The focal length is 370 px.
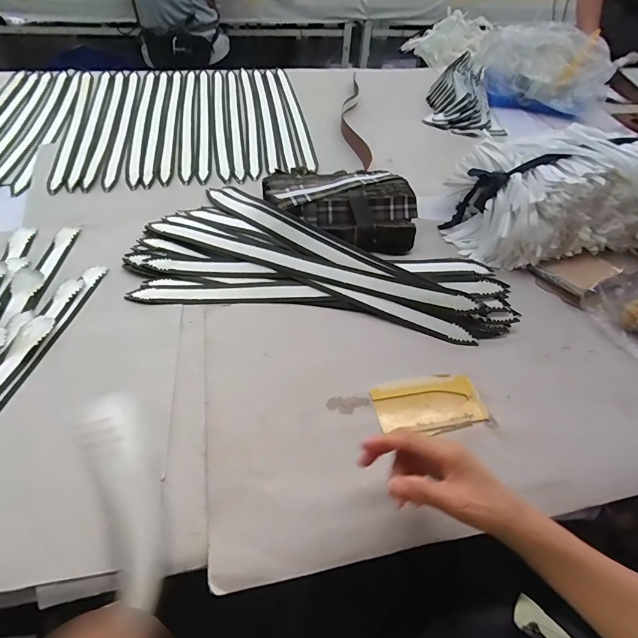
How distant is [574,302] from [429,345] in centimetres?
27.7

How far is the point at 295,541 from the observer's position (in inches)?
14.67

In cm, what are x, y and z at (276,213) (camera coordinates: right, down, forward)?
(-7.2, -17.7, 62.6)

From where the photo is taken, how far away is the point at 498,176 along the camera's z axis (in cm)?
65.8

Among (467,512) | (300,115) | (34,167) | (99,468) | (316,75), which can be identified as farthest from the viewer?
(316,75)

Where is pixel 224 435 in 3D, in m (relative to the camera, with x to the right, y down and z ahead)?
(-0.111, 0.138, 0.441)

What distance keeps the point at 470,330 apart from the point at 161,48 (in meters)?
2.06

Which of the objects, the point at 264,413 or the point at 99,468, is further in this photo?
the point at 264,413

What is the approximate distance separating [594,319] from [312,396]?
46.4 cm

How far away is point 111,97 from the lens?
103.7 centimetres

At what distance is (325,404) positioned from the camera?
1.558 feet

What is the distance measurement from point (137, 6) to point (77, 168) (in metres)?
1.53

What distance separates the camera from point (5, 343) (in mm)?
506

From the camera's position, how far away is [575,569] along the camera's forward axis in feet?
1.03

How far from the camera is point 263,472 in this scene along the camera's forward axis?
0.41 meters

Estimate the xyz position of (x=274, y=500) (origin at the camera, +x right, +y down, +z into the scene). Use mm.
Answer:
(-47, 192, 393)

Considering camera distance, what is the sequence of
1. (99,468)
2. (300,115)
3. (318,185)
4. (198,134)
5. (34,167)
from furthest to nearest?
(300,115)
(198,134)
(34,167)
(318,185)
(99,468)

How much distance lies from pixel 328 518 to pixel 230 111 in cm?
103.4

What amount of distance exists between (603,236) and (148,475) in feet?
2.42

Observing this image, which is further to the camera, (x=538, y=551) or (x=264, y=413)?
(x=264, y=413)

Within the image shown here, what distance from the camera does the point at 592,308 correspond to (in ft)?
1.99

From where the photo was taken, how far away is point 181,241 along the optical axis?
637mm

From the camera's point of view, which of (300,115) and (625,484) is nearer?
(625,484)
